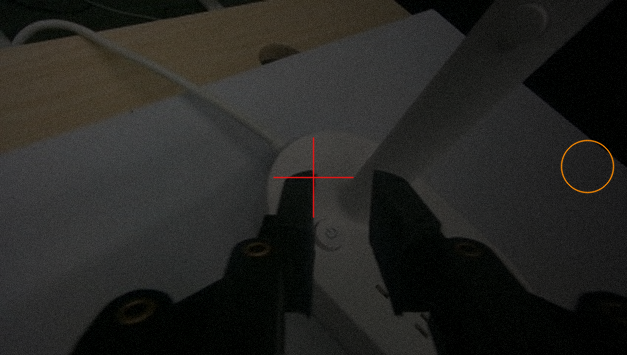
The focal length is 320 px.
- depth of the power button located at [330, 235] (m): 0.154
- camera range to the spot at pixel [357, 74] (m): 0.286
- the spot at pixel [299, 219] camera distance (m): 0.078
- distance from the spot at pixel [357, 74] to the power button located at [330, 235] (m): 0.181
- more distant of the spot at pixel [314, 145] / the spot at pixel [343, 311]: spot at pixel [314, 145]
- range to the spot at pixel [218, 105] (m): 0.202
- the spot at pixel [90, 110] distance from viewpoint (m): 0.208
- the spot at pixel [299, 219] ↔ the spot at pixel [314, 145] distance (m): 0.110
